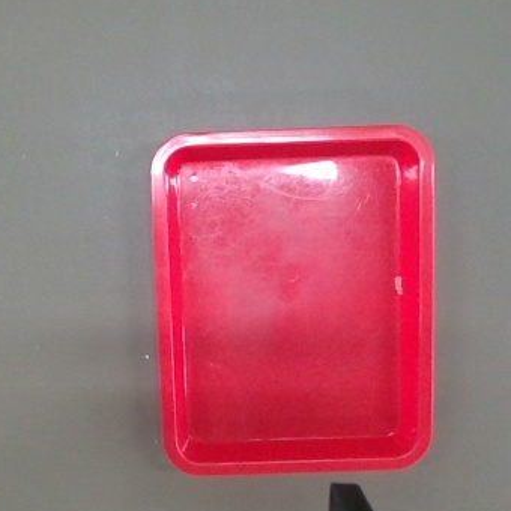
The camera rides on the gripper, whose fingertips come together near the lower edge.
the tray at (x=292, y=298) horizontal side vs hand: right
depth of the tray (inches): 23.0
